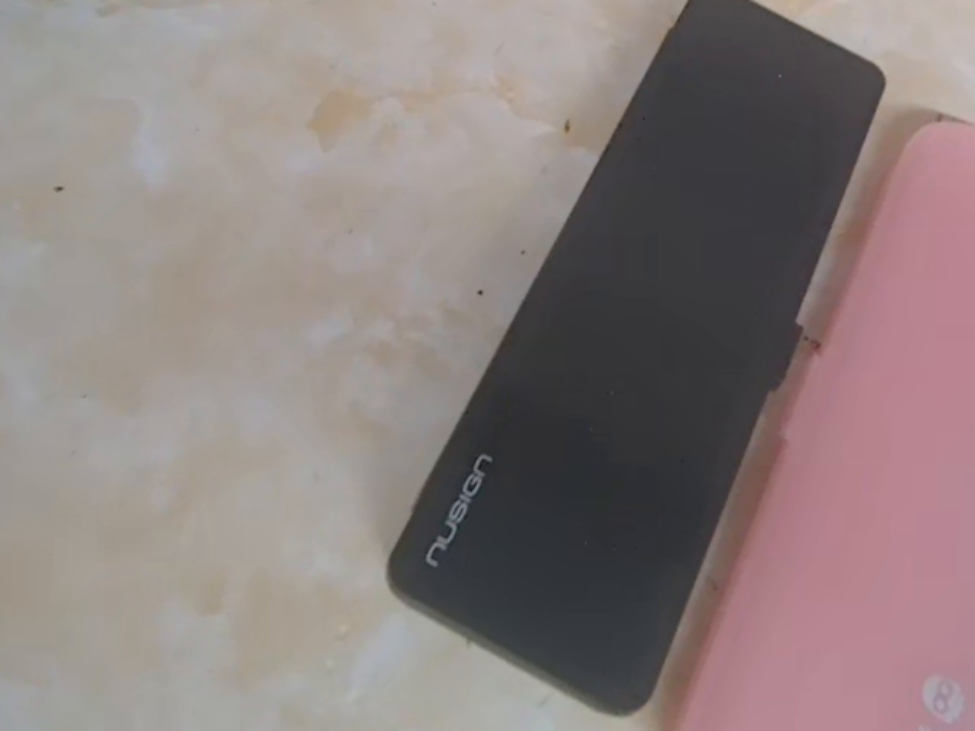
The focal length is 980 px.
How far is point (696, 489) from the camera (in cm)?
24.3
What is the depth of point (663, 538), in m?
0.24
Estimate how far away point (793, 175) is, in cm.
28.5
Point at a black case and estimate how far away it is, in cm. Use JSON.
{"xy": [569, 504], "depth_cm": 23.5}
